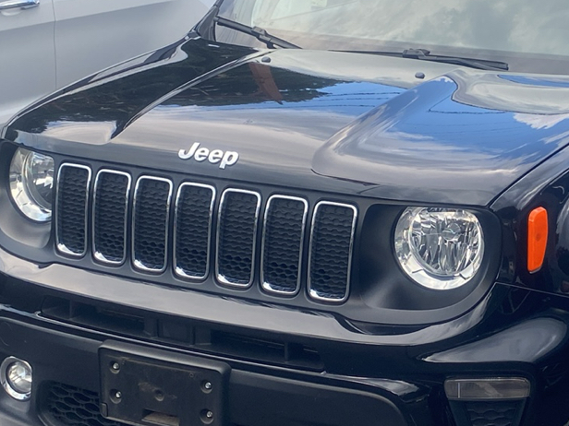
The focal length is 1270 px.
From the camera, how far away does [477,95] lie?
3503mm

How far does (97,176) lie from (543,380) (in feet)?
4.05

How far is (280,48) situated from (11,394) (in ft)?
4.59

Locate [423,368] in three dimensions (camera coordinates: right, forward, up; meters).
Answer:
(0.31, 2.84, -0.35)

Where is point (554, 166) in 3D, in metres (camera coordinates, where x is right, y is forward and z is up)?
(0.64, 2.99, 0.11)

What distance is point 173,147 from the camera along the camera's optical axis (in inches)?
127

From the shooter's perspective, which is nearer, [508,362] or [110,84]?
[508,362]

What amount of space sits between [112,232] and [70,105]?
0.51 m

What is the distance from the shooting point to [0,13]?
5488 mm

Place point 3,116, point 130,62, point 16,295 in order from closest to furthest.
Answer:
point 16,295 < point 130,62 < point 3,116

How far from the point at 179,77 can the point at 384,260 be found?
3.74ft

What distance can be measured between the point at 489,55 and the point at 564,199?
3.38 feet

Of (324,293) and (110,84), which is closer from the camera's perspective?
(324,293)

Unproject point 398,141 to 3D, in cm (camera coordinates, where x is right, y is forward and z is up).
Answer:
(28, 313, 18)

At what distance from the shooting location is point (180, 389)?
10.00 ft

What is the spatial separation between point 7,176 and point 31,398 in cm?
61

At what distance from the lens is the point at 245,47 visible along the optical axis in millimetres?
4203

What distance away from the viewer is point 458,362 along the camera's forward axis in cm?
282

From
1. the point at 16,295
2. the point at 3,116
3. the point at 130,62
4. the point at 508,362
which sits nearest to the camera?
the point at 508,362

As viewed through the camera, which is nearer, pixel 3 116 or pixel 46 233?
pixel 46 233

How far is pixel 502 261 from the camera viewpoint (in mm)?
2857

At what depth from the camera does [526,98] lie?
348 centimetres

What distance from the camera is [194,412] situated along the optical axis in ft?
9.99
